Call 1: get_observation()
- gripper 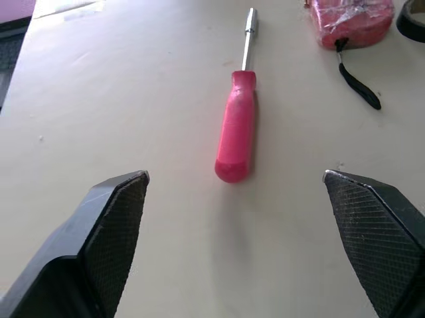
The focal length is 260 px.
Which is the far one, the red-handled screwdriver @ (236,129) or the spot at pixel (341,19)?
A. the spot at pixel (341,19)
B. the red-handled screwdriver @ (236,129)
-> A
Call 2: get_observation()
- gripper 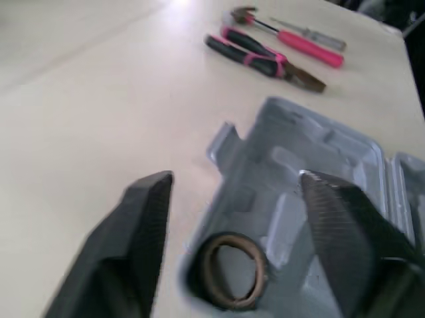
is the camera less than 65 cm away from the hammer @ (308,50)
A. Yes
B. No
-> A
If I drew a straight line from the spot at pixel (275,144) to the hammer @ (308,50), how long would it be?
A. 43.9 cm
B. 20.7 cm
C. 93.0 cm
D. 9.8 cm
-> B
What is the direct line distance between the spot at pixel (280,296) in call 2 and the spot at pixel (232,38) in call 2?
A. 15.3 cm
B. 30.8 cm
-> B
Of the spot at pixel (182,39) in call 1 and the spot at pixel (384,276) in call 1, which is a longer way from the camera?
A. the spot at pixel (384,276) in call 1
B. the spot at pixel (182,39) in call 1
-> B
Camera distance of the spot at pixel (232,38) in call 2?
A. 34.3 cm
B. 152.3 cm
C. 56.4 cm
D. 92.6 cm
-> A
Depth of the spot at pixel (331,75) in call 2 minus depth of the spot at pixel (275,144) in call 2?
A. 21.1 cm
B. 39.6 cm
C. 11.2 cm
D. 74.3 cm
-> C
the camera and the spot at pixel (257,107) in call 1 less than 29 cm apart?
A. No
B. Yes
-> B
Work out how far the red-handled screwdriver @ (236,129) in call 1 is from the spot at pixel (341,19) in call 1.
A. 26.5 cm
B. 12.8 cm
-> B
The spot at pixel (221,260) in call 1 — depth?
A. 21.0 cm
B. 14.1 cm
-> B
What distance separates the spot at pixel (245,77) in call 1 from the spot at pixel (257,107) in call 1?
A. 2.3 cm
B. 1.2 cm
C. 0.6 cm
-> A
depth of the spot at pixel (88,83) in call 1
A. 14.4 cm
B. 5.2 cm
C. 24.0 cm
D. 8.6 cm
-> C
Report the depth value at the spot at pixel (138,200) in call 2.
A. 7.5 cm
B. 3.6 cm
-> A
